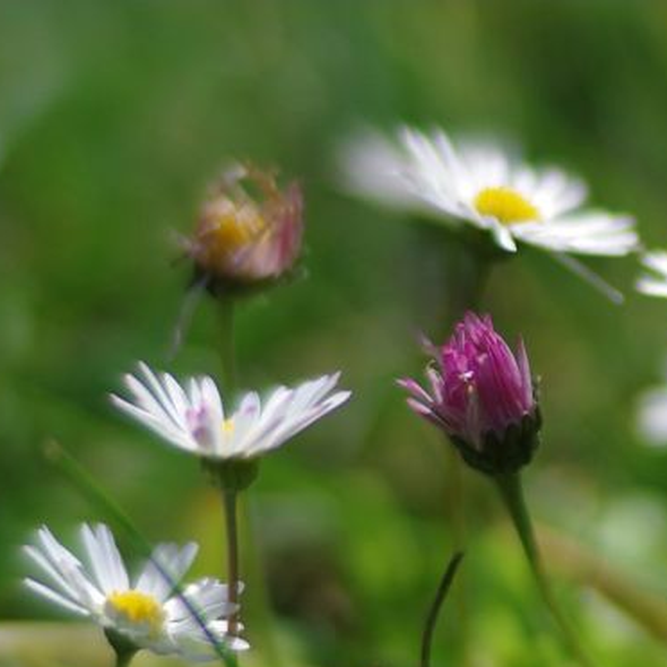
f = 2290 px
Q: how far apart the spot at pixel (x=492, y=610) and the closed daisy bud @ (x=481, y=397)
Reply in plain English.
A: Straight line: 87 mm.
Q: Can you tell how far the closed daisy bud @ (x=481, y=397) is from the camera? Reply in plain English.
A: Estimated at 186 mm.
Q: How far is the spot at pixel (x=235, y=284) from me, looking through this camera? Reply in plain English.
A: About 209 mm from the camera.
Q: What's farther from the viewpoint: the spot at pixel (x=187, y=424) or the spot at pixel (x=492, y=610)? Reply in plain English.
A: Looks like the spot at pixel (x=492, y=610).
Q: the camera and the spot at pixel (x=230, y=241) less than 300 mm apart? Answer yes or no.
A: Yes
